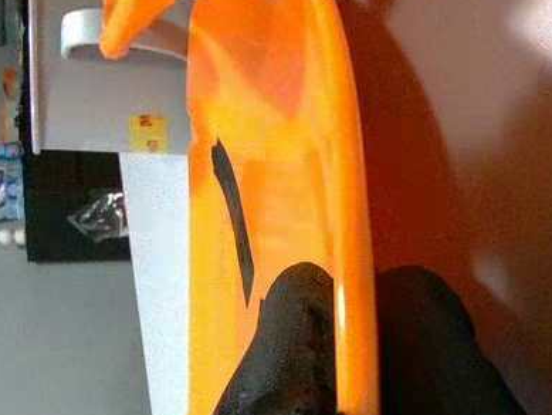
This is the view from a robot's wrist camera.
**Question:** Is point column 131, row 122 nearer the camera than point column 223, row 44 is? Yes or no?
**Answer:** no

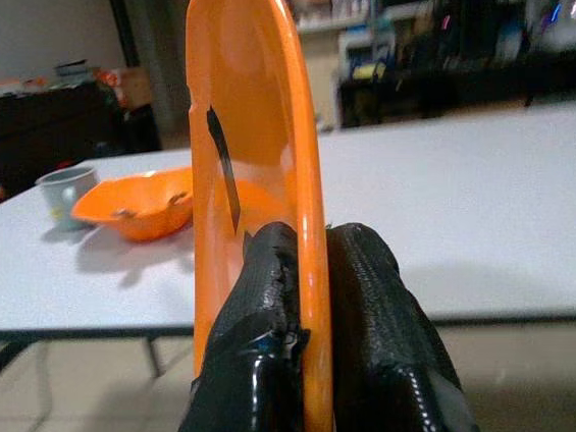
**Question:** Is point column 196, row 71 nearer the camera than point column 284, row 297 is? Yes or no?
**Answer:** no

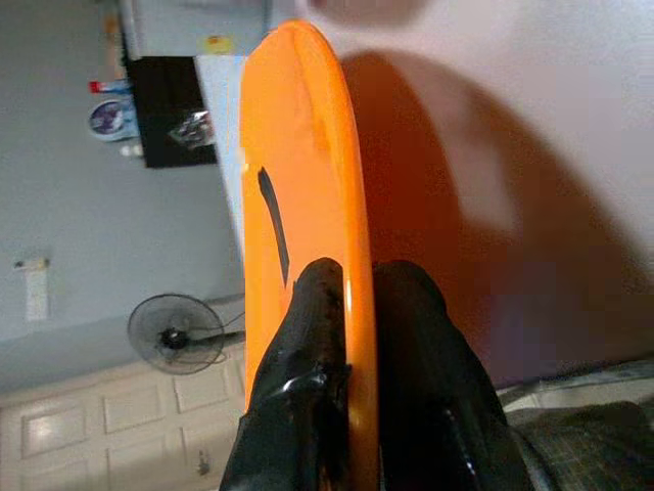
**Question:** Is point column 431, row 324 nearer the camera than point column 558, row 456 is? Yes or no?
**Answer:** yes

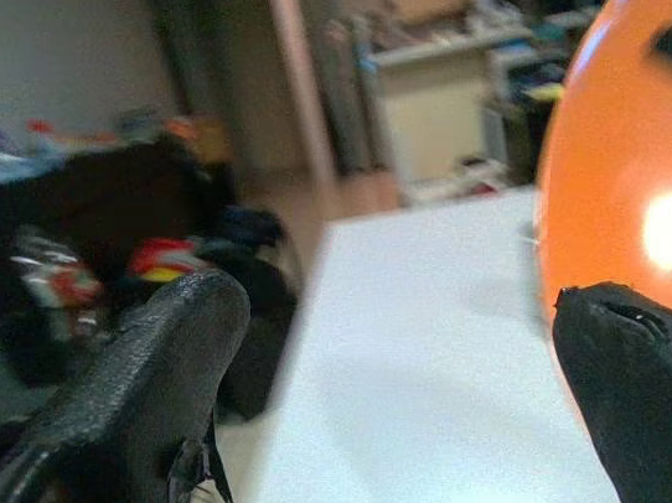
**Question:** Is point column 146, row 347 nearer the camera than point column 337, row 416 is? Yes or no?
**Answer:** yes

